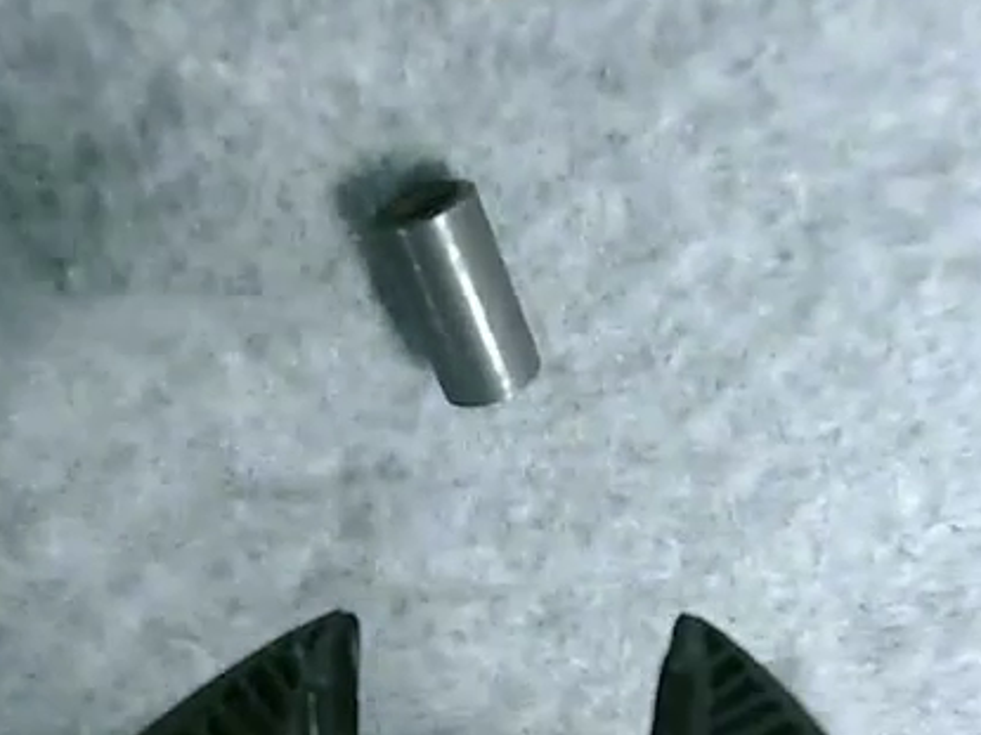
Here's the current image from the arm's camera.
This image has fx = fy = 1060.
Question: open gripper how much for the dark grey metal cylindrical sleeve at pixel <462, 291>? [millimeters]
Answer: 15 millimeters wide.

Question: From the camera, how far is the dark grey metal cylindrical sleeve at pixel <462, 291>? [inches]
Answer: Around 7 inches.

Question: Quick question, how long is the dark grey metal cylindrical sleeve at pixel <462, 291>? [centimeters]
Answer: Somewhere around 4 centimeters.

